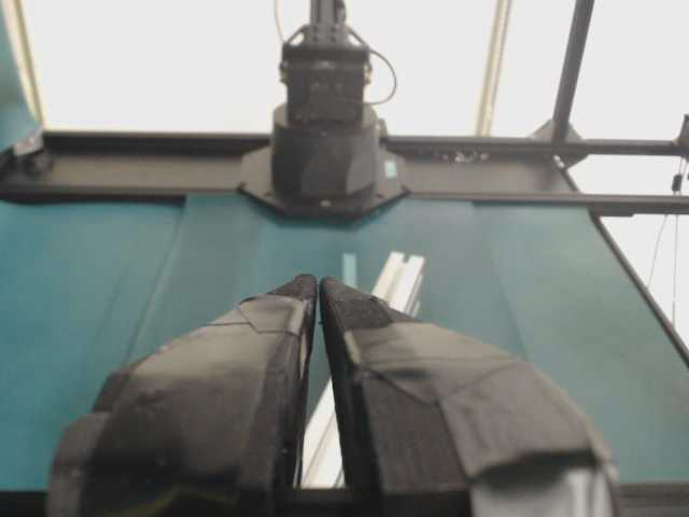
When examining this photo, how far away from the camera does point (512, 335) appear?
624 millimetres

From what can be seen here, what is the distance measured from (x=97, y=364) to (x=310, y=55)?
0.386 m

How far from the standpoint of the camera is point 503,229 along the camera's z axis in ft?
2.665

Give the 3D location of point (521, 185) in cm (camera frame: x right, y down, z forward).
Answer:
(25.7, -9.3, 92.6)

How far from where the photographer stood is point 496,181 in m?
0.936

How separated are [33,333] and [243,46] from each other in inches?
33.49

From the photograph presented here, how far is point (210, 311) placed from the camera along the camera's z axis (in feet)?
2.122

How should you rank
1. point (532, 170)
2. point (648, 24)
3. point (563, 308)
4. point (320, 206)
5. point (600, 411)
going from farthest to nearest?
point (648, 24)
point (532, 170)
point (320, 206)
point (563, 308)
point (600, 411)

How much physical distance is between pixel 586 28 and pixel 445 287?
0.496 meters

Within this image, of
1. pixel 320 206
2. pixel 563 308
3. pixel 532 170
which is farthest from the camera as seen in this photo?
pixel 532 170

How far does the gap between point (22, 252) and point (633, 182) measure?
2.649 ft

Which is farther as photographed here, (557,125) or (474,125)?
(474,125)

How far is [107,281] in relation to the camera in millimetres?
696

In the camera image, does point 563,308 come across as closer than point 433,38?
Yes

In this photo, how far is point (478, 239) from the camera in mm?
782

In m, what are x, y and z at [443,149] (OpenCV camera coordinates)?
(0.166, -0.157, 1.021)

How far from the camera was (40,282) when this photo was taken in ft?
2.266

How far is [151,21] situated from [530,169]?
2.541 ft

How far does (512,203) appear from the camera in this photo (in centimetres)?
87.3

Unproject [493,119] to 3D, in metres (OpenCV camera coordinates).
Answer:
(0.330, -0.276, 1.397)

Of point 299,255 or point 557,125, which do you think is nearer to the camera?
point 299,255

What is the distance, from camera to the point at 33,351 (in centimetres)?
59.4

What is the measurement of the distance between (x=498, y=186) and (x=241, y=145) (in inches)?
14.85
